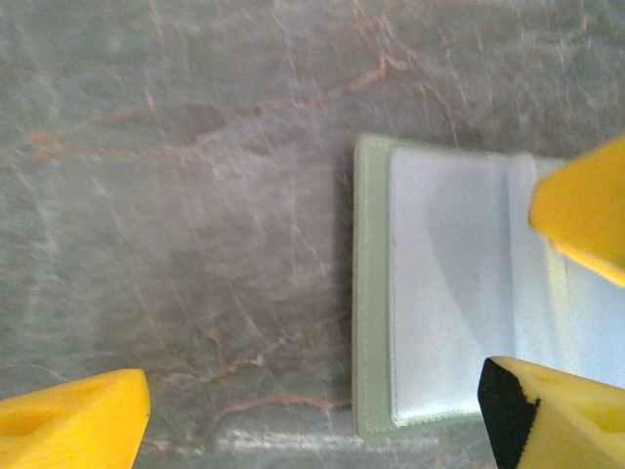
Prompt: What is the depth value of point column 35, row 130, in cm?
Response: Looks like 12.0 centimetres.

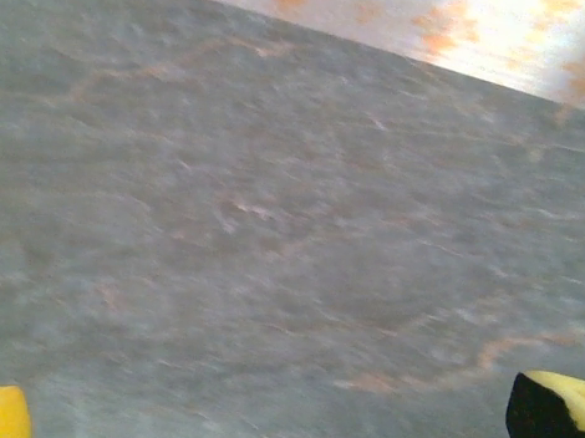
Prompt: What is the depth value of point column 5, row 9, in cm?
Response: Looks like 37.1 centimetres.

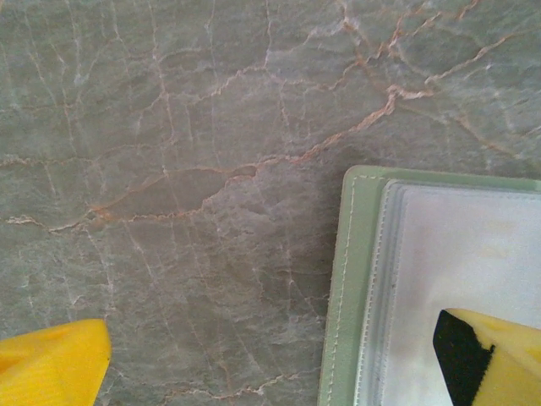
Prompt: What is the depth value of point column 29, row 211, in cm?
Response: Looks like 14.8 centimetres.

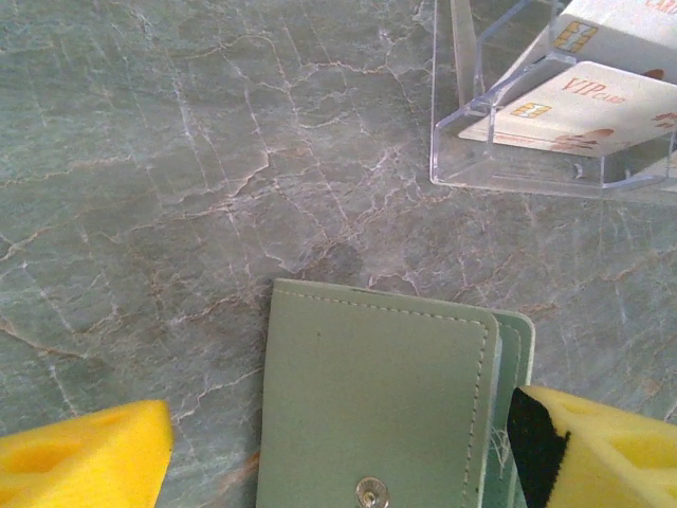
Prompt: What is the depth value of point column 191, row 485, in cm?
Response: Looks like 13.6 centimetres.

